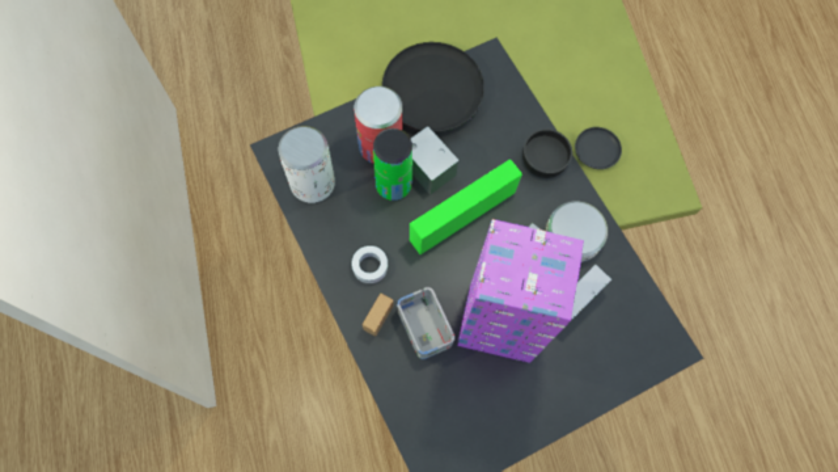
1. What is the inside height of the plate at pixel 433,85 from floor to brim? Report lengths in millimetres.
15
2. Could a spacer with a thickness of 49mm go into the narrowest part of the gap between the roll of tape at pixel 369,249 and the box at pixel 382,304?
Nope
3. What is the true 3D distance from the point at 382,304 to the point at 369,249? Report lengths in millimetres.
88
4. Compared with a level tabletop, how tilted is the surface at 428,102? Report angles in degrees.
0
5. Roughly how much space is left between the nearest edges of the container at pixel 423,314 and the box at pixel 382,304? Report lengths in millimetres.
8
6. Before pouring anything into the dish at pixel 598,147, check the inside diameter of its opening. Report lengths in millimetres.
69
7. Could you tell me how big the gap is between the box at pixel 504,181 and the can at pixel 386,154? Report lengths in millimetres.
59
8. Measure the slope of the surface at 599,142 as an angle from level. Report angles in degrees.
0
